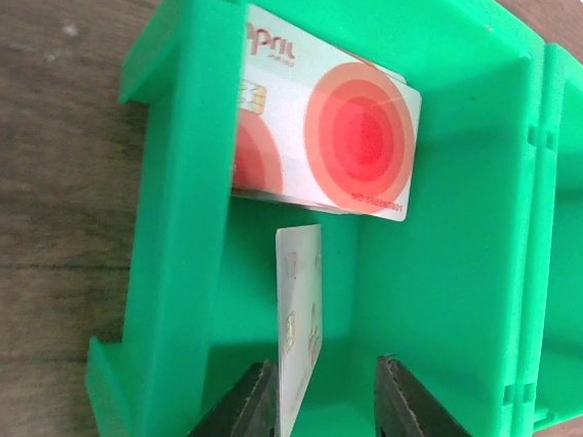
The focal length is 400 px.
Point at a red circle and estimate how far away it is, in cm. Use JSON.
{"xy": [358, 121], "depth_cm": 14.5}
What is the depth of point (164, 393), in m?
0.07
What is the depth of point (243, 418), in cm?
6.6
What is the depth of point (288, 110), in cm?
12.8
